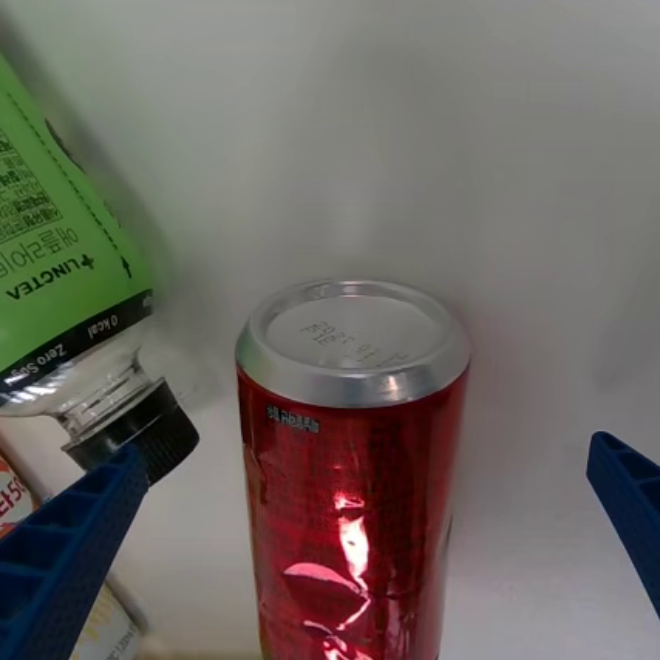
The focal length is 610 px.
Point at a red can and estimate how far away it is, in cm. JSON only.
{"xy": [351, 495], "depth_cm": 12.3}
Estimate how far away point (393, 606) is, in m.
0.137
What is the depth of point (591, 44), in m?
0.121
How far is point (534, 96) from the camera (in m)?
0.129
